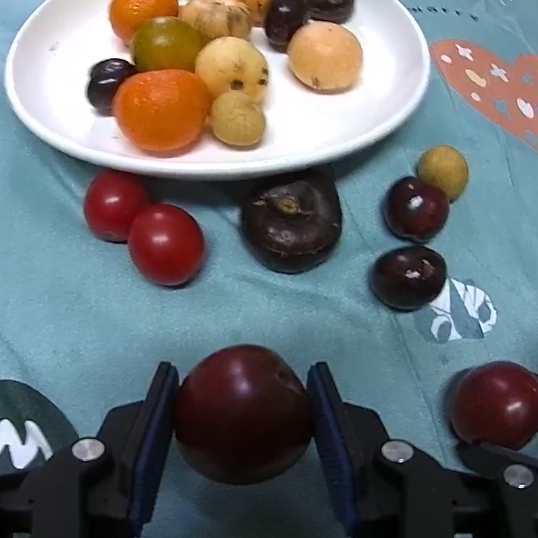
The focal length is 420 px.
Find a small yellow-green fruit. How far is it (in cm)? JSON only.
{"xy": [443, 171], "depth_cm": 18.4}
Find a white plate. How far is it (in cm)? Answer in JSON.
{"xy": [381, 120], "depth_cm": 18.2}
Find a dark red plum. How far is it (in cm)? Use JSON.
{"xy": [244, 420], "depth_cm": 9.9}
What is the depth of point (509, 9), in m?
0.30
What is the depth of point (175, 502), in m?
0.14
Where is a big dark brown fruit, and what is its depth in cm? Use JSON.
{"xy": [291, 229], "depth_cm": 16.7}
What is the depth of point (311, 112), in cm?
21.1
